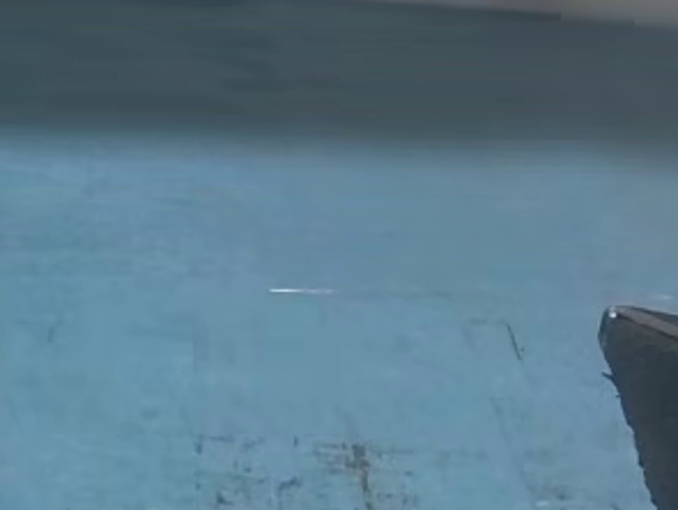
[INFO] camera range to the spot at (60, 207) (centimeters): 28.6
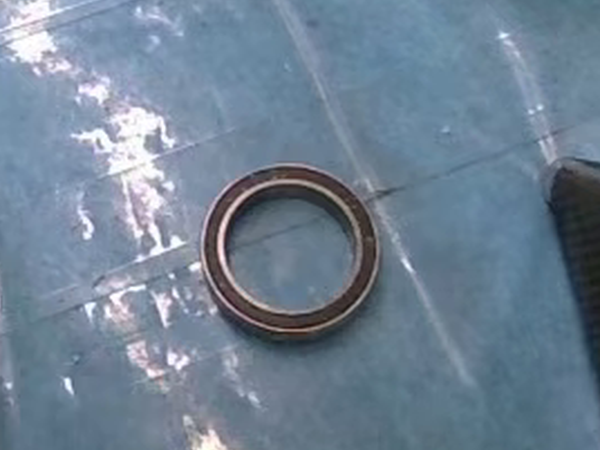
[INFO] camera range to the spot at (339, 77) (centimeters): 11.2
